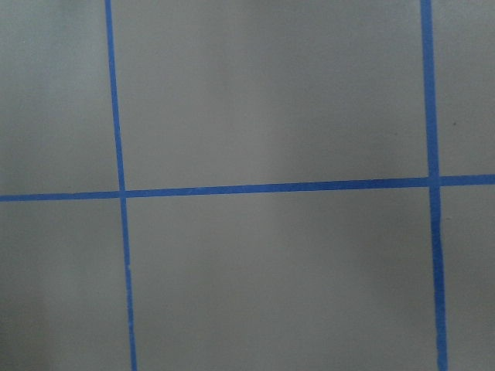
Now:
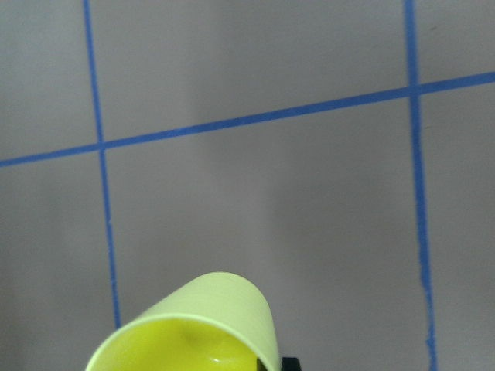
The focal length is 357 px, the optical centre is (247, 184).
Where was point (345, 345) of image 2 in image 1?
out of view
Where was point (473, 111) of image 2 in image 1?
[490, 209]
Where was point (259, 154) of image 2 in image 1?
[277, 222]
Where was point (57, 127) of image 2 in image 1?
[81, 170]
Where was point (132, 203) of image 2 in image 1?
[151, 253]
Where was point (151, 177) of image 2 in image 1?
[170, 230]
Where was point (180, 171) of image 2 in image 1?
[199, 229]
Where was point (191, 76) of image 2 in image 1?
[215, 139]
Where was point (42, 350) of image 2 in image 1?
out of view
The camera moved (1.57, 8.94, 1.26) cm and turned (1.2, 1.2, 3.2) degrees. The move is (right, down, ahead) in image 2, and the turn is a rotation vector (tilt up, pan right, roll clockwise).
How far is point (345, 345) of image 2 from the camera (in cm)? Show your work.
Match in image 1: out of view, so can't triangulate
Depth by eye ≈ 40.2 cm
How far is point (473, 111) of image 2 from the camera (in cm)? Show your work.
Match in image 1: (490, 209)
Lens distortion: small
Without the rotation = (490, 209) rotated by (-1.2, -1.2, -3.2) degrees = (481, 203)
Disparity in y = 203 − 111 = 92 px
Pixels from centre = 203 − 184 = 19 px
Depth = (focal length × move down − pixels from centre × move ahead) ÷ disparity = (357 × 8.94 − 19 × 1.26) ÷ 92 = (3191.58 − 23.94) ÷ 92 = 3167.64 ÷ 92 = 34.4 cm
